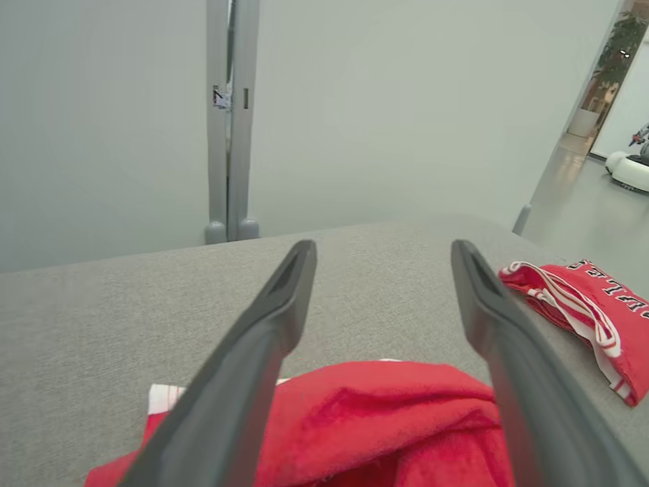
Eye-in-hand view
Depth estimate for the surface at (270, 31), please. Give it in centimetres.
approx. 57.0 cm

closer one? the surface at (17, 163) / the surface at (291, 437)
the surface at (291, 437)

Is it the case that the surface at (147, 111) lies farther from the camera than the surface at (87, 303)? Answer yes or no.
yes

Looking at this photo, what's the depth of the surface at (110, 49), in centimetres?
approx. 50.1 cm

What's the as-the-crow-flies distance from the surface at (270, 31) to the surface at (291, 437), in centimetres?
approx. 61.1 cm

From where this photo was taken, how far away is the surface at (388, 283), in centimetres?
approx. 39.1 cm

